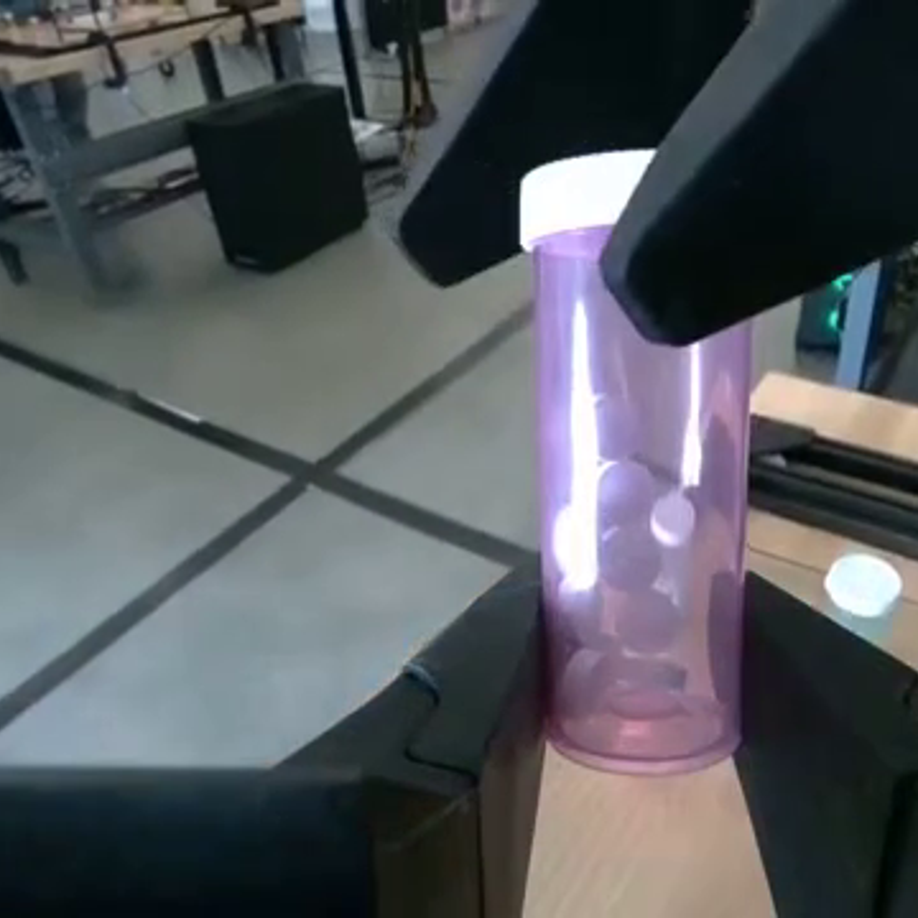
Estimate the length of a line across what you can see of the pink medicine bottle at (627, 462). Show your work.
Real size ≈ 2.4 cm
Edges: (537, 468), (748, 456)
Size in the image = sqrt((748 - 537)^2 + (468 - 456)^2) = 211 px
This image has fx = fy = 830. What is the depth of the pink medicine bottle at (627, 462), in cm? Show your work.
Distance from the camera = focal length * real size / size in the image = 830 * 2.4 / 211 = 9.4 cm
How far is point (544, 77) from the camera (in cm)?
11.8
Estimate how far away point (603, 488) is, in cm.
8.9
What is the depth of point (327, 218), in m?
3.338
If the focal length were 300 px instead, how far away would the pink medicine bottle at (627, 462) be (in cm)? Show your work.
Distance from the camera = focal length * real size / size in the image = 300 * 2.4 / 211 = 3.4 cm
